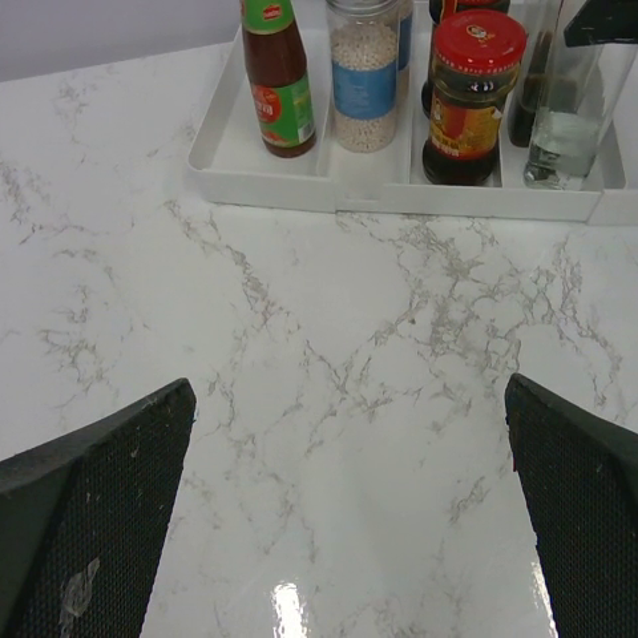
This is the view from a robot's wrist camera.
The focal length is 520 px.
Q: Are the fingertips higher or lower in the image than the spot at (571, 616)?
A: The fingertips are higher in the image.
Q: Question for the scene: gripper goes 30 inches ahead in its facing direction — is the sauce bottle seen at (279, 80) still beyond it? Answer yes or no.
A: No
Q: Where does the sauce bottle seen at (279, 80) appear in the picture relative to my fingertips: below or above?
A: In the picture, the sauce bottle seen at (279, 80) is above the fingertips.
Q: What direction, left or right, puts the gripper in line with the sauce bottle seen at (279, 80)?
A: Left, judging by the image.
